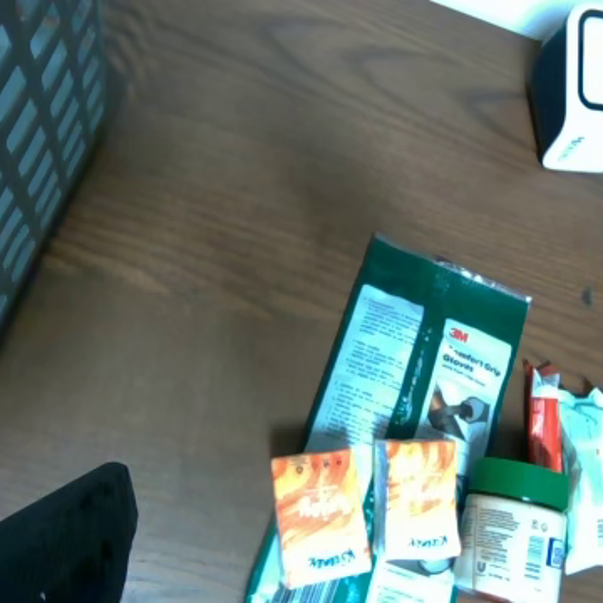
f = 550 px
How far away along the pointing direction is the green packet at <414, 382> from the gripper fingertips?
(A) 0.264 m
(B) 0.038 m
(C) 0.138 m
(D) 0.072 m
(A) 0.264 m
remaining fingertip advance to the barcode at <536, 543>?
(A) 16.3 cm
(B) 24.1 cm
(A) 16.3 cm
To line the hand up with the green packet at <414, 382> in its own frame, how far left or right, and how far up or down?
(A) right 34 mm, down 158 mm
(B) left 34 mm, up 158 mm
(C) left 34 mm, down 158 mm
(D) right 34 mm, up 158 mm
(A) right 34 mm, down 158 mm
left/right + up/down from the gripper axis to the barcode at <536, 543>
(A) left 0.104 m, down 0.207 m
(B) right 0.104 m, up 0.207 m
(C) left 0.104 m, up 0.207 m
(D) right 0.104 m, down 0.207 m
(D) right 0.104 m, down 0.207 m
